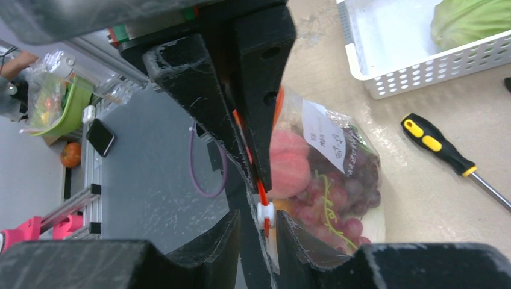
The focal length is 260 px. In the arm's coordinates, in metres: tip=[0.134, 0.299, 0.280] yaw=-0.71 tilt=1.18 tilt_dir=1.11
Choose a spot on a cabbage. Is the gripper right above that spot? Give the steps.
Cabbage: pixel (469, 20)
Spot straight below the gripper: (355, 233)
Offset right in the image ≈ 0.173 m
Offset up in the image ≈ 0.222 m
Image right, in the arm's axes = (cos(yaw), sin(yaw)) = (cos(-0.71), sin(-0.71)) = (0.758, -0.652)
Image up, in the arm's axes = (-sin(yaw), cos(yaw)) = (0.652, 0.758)
Move = offset right × image right + offset up × image up = 0.173 × (0.758, -0.652) + 0.222 × (0.652, 0.758) = (0.276, 0.055) m
New position = tip + move = (0.134, 0.299) + (0.276, 0.055) = (0.410, 0.354) m
Length of the move = √(0.276² + 0.055²) = 0.281 m
Lined up (within 0.02 m)? 0.281 ≥ 0.02, so no
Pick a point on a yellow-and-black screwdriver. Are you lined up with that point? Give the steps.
Yellow-and-black screwdriver: pixel (423, 132)
Spot straight below the gripper: (355, 233)
Offset right in the image ≈ 0.106 m
Offset up in the image ≈ 0.118 m
Image right, in the arm's axes = (cos(yaw), sin(yaw)) = (cos(-0.71), sin(-0.71)) = (0.758, -0.652)
Image up, in the arm's axes = (-sin(yaw), cos(yaw)) = (0.652, 0.758)
Move = offset right × image right + offset up × image up = 0.106 × (0.758, -0.652) + 0.118 × (0.652, 0.758) = (0.157, 0.020) m
New position = tip + move = (0.134, 0.299) + (0.157, 0.020) = (0.291, 0.319) m
Length of the move = √(0.157² + 0.020²) = 0.158 m
Lined up (within 0.02 m)? 0.158 ≥ 0.02, so no
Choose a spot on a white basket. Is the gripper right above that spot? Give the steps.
White basket: pixel (384, 18)
Spot straight below the gripper: (355, 233)
Offset right in the image ≈ 0.095 m
Offset up in the image ≈ 0.342 m
Image right, in the arm's axes = (cos(yaw), sin(yaw)) = (cos(-0.71), sin(-0.71)) = (0.758, -0.652)
Image up, in the arm's axes = (-sin(yaw), cos(yaw)) = (0.652, 0.758)
Move = offset right × image right + offset up × image up = 0.095 × (0.758, -0.652) + 0.342 × (0.652, 0.758) = (0.295, 0.197) m
New position = tip + move = (0.134, 0.299) + (0.295, 0.197) = (0.429, 0.496) m
Length of the move = √(0.295² + 0.197²) = 0.355 m
Lined up (within 0.02 m)? 0.355 ≥ 0.02, so no
